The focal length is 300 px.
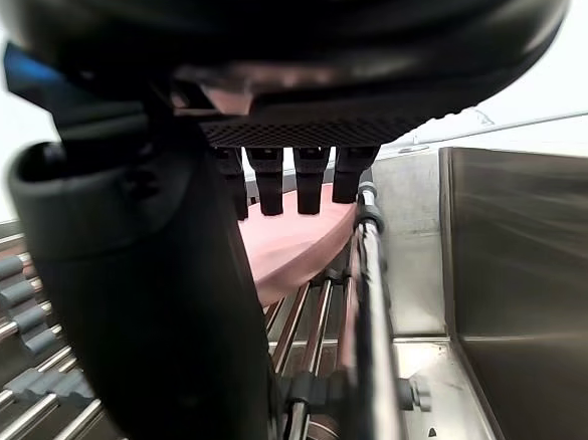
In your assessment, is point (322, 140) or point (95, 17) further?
point (322, 140)

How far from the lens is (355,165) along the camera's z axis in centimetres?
12.0

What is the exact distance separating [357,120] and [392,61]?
0.02 meters

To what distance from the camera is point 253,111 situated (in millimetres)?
62

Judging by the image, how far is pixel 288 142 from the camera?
79 mm

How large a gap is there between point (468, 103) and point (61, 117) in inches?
2.87

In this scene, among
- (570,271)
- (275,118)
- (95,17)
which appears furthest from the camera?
(570,271)

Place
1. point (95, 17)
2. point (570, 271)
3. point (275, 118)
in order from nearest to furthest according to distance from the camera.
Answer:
point (95, 17) → point (275, 118) → point (570, 271)

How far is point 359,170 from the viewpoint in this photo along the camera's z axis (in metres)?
0.12

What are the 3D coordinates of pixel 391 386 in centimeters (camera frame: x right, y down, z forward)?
(2.0, 3.4, 6.1)

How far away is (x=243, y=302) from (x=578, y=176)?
116 millimetres

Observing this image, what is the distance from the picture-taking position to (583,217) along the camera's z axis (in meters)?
0.10

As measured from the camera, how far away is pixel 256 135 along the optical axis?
0.07 m

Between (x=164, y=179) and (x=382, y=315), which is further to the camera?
(x=382, y=315)

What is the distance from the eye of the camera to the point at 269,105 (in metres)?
0.06

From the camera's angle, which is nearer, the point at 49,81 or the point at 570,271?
the point at 49,81

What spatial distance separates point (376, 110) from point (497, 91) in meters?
0.02

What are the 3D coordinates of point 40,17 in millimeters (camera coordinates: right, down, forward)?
(-36, -29, 43)

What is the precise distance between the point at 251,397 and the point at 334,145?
0.212ft

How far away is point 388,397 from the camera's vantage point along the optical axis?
0.06 metres

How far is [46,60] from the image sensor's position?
0.05 meters

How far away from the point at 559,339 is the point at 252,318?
18.3 centimetres

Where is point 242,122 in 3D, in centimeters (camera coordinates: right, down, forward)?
(-1.1, -2.1, 6.7)
